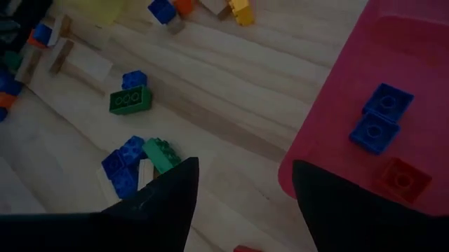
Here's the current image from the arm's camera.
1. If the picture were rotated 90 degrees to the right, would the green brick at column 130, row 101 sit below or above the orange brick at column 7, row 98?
below
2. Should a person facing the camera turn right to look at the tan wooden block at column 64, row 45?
yes
